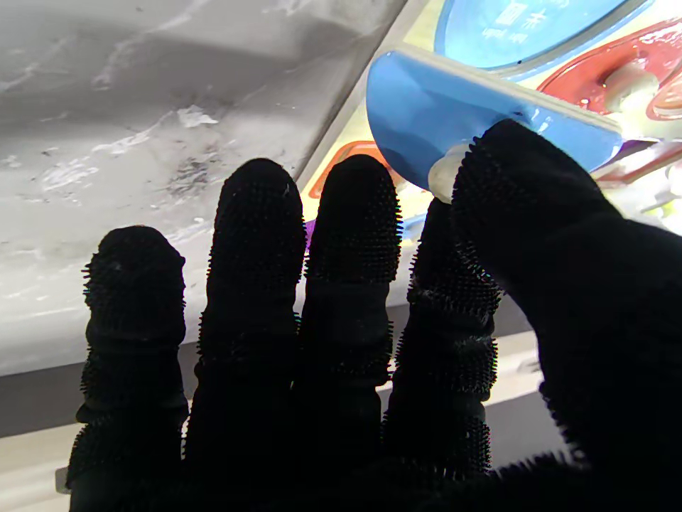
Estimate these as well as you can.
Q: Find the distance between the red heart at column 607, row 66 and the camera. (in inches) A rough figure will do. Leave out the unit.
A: 5
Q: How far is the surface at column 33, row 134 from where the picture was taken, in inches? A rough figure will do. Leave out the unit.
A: 3
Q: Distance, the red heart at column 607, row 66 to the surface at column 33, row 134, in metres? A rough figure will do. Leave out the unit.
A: 0.16
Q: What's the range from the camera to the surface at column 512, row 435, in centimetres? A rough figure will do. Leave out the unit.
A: 63
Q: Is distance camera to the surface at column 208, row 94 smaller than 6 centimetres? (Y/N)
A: N
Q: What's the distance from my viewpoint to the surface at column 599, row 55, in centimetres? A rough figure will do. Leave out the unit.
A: 11
